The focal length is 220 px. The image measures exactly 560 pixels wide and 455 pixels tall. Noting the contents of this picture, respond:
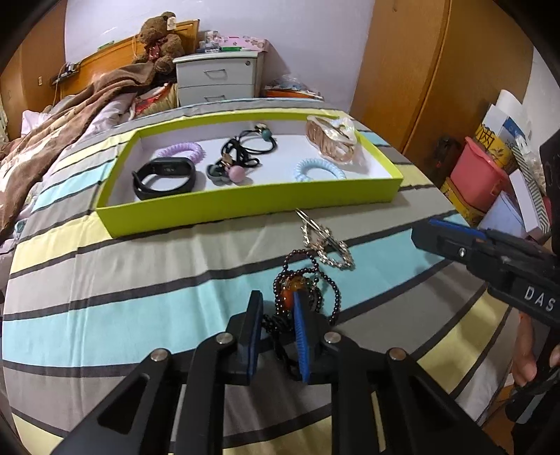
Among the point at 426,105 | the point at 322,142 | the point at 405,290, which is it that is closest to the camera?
the point at 405,290

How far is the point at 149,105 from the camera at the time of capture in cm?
68.2

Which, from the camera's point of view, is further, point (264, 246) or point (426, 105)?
point (426, 105)

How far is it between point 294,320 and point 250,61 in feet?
3.39

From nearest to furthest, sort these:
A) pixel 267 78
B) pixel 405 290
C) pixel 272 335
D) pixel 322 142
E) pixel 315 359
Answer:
pixel 315 359, pixel 272 335, pixel 405 290, pixel 322 142, pixel 267 78

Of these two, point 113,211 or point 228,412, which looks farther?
point 113,211

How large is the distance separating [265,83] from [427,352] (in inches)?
58.71

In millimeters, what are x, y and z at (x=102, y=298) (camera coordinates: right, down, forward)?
(-126, 41, 113)

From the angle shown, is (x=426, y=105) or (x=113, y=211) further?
(x=426, y=105)

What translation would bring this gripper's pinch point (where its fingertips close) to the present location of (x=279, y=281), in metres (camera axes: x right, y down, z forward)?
(0.002, -0.009, 0.004)

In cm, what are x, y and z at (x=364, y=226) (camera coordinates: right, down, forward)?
(7.8, -1.2, 18.0)

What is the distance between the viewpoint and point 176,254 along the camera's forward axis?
0.14m

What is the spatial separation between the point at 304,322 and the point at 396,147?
0.86m

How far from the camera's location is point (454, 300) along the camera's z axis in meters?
0.14

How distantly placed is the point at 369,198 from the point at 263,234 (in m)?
0.11

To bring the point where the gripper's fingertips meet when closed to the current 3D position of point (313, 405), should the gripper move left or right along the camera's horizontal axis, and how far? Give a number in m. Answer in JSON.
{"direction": "right", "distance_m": 0.021}

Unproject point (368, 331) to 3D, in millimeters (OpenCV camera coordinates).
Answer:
(60, 59, 123)

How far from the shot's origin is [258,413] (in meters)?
0.09

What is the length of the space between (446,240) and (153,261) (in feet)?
0.64

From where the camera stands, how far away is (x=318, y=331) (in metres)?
0.08

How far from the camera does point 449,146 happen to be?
56.3 centimetres

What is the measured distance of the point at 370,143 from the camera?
0.718ft

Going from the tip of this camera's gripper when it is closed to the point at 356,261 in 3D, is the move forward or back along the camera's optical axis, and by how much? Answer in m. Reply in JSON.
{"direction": "forward", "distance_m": 0.026}

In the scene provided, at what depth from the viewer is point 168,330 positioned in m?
0.11

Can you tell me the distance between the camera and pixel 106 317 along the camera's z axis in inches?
4.16

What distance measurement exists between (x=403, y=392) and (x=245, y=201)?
14.7cm

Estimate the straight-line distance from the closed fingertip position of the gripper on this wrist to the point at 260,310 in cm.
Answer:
2.7
